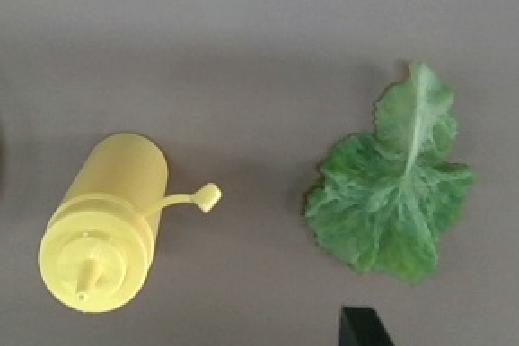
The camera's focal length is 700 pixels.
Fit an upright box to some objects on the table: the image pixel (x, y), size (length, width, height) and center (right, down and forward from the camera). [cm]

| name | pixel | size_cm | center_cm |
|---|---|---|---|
| yellow squeeze bottle | [97, 248] | [8.9, 5.5, 19.0] | [-7.9, 2.3, 45.2] |
| green lettuce leaf | [383, 199] | [15.4, 11.1, 2.7] | [10.8, 0.6, 54.6] |

